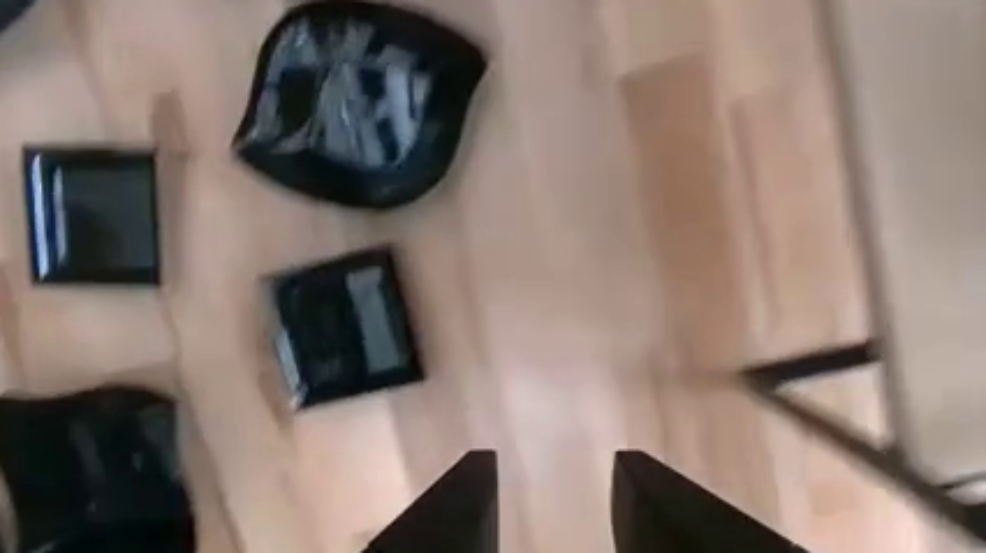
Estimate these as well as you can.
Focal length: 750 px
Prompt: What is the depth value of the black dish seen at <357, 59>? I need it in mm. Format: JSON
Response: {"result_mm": 299}

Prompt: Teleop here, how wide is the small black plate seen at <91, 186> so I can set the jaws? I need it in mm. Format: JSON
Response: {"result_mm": 57}

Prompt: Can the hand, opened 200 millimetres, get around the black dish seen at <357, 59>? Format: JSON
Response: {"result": true}

